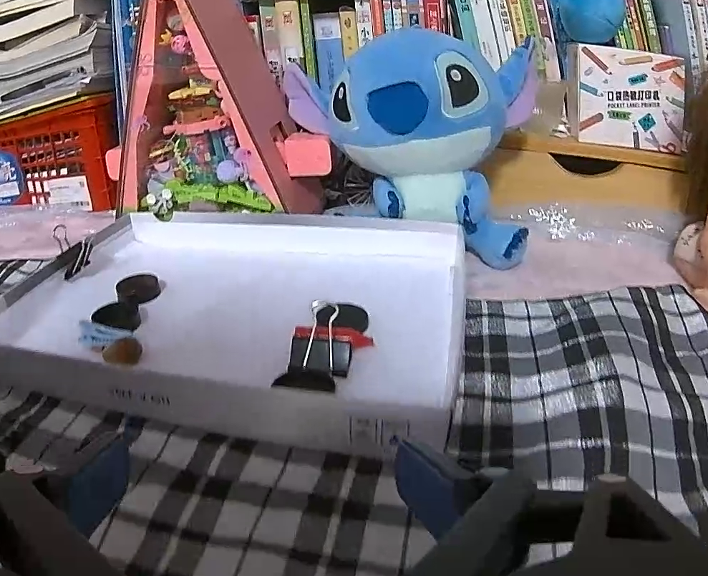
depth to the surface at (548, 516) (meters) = 0.080
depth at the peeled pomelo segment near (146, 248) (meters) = not in this picture
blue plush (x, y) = (423, 123)
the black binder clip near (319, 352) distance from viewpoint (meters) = 0.293
